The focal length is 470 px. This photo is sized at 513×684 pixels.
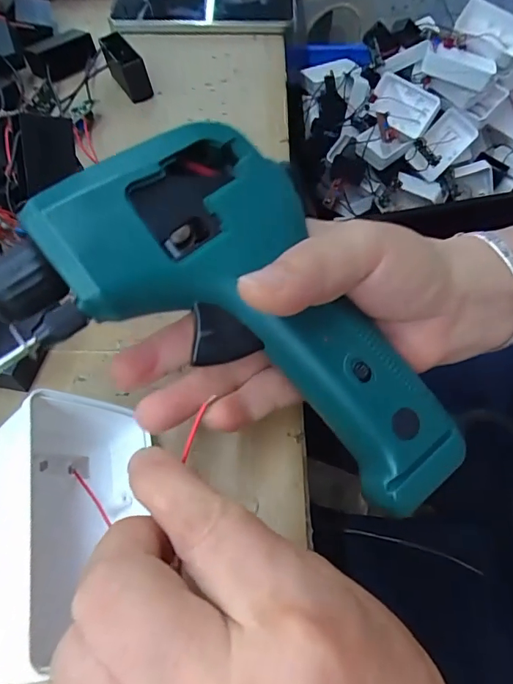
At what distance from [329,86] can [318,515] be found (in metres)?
0.658

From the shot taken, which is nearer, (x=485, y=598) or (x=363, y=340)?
(x=363, y=340)

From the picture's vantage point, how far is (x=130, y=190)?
0.530 feet

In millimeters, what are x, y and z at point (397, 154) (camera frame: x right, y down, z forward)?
(200, -265, 664)

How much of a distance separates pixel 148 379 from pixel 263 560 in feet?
0.334

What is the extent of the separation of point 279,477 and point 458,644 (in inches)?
8.89

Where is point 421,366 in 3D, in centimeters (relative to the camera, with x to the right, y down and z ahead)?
(7.0, 1.0, 19.8)

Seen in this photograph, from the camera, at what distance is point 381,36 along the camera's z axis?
663 millimetres

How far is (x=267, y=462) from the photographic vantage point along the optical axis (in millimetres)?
210

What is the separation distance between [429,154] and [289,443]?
0.568 metres

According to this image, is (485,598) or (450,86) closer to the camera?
(485,598)

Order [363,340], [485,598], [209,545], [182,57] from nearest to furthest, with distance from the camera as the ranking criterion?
[209,545] < [363,340] < [485,598] < [182,57]

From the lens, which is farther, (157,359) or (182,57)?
(182,57)

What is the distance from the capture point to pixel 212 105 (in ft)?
1.175

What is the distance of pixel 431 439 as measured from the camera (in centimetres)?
17.8

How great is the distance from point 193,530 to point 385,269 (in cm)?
10.8

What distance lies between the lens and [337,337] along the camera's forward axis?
0.173 metres

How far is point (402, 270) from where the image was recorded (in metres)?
0.170

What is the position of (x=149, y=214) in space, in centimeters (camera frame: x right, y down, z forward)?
(-3.7, -4.4, 16.4)

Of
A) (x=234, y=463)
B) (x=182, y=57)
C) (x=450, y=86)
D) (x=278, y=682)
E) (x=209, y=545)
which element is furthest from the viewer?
(x=450, y=86)

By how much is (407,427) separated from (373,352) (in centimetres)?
3.1

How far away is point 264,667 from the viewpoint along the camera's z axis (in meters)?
0.097

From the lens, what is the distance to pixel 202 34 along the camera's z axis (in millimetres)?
419
